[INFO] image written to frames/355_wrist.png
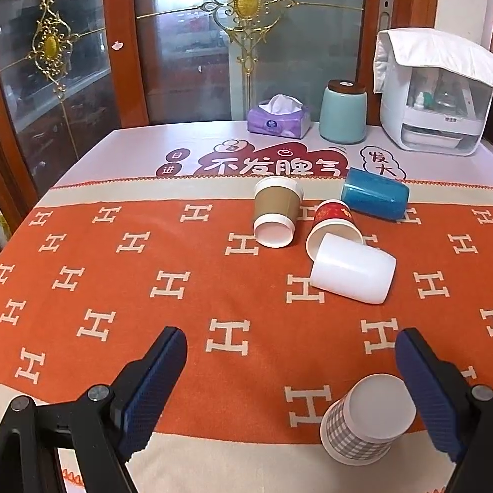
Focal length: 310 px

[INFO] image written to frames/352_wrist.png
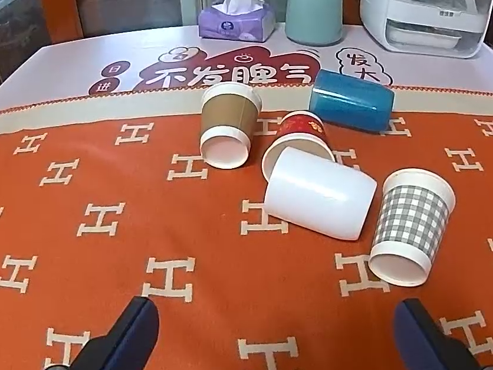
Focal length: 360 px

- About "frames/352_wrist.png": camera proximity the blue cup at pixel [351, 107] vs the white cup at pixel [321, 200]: white cup
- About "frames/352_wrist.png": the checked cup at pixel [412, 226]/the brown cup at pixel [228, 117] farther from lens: brown cup
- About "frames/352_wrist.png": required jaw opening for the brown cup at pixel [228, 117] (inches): 2.4
